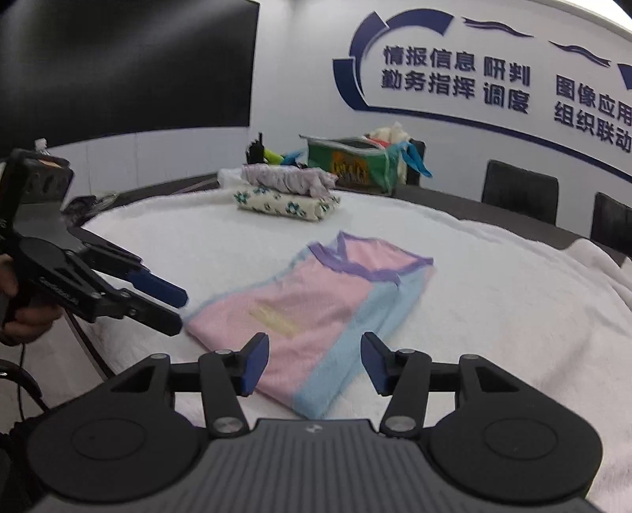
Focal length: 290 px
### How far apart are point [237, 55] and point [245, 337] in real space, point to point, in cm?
About 292.4cm.

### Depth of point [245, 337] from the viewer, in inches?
About 8.4in.

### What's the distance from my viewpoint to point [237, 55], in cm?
About 218.6cm.

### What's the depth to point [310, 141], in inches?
About 34.4in.

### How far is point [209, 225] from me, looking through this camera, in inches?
About 19.3in.

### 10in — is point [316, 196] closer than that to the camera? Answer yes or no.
No.

